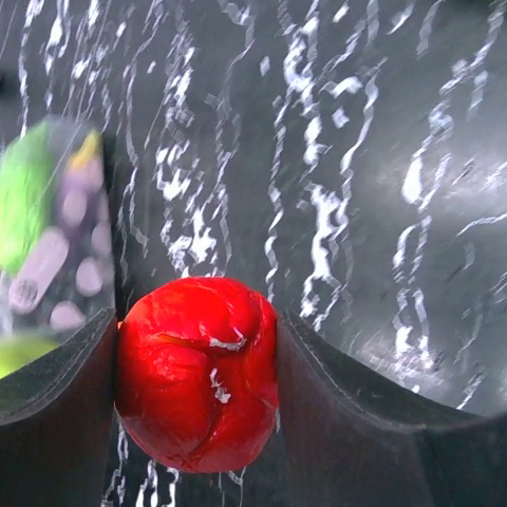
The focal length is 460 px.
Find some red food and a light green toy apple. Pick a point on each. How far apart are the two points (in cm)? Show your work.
Red food: pixel (195, 359), depth ~ 12.5 cm
Light green toy apple: pixel (8, 356), depth ~ 32.7 cm
Difference in the image plane ~ 14.4 cm
Depth difference = 32.7 - 12.5 = 20.2 cm
Straight-line distance = sqrt(difference in the image plane**2 + depth difference**2) = sqrt(14.4**2 + 20.2**2) = 24.8 cm
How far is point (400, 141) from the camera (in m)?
0.289
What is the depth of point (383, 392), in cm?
8.1
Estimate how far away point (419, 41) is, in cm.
27.9
